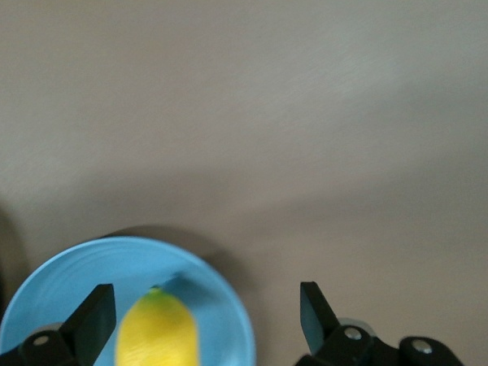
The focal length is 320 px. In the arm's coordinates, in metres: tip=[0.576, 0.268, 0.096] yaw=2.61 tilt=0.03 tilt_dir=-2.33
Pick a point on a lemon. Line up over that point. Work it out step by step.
Lemon: pixel (158, 335)
Where the gripper would land: (214, 233)
Error right in the picture ~ -0.039 m
Error up in the picture ~ -0.059 m
Picture right, in the arm's axes = (cos(yaw), sin(yaw)) = (cos(2.61), sin(2.61)) = (-0.862, 0.507)
Picture up, in the arm's axes = (-sin(yaw), cos(yaw)) = (-0.507, -0.862)
Move = error right * picture right + error up * picture up = -0.039 * (-0.862, 0.507) + (-0.059) * (-0.507, -0.862) = (0.064, 0.031) m
Goal = tip + move = (0.576, 0.268) + (0.064, 0.031) = (0.640, 0.299) m
Distance to move = sqrt(0.064**2 + 0.031**2) = 0.071 m
Already lined up (within 0.02 m)? 0.071 >= 0.02, so no
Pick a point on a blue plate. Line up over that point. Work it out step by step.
Blue plate: pixel (132, 263)
Where the gripper would land: (214, 233)
Error right in the picture ~ -0.066 m
Error up in the picture ~ -0.022 m
Picture right, in the arm's axes = (cos(yaw), sin(yaw)) = (cos(2.61), sin(2.61)) = (-0.862, 0.507)
Picture up, in the arm's axes = (-sin(yaw), cos(yaw)) = (-0.507, -0.862)
Move = error right * picture right + error up * picture up = -0.066 * (-0.862, 0.507) + (-0.022) * (-0.507, -0.862) = (0.068, -0.014) m
Goal = tip + move = (0.576, 0.268) + (0.068, -0.014) = (0.644, 0.254) m
Distance to move = sqrt(0.068**2 + (-0.014)**2) = 0.069 m
Already lined up (within 0.02 m)? 0.069 >= 0.02, so no
